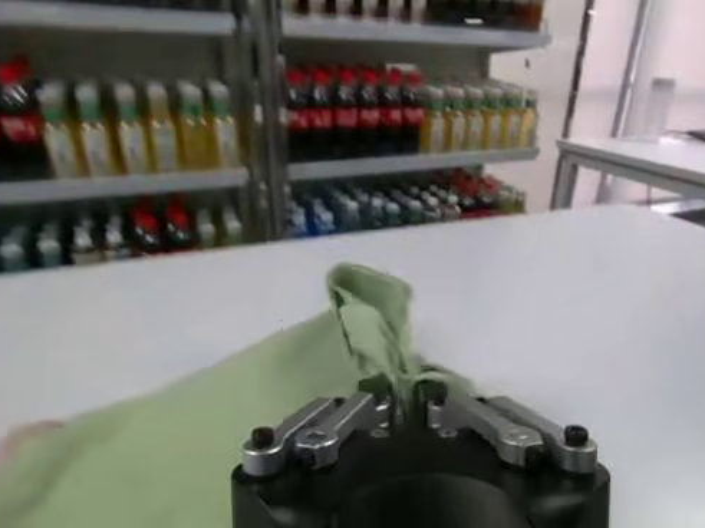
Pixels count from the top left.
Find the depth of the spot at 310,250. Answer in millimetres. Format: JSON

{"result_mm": 580}

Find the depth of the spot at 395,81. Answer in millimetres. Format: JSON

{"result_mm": 1340}

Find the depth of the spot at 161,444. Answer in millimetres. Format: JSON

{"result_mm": 286}

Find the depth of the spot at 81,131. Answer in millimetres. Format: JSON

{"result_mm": 1086}

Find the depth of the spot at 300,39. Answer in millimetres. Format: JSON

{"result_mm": 1420}

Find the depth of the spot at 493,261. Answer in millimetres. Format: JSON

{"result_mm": 568}

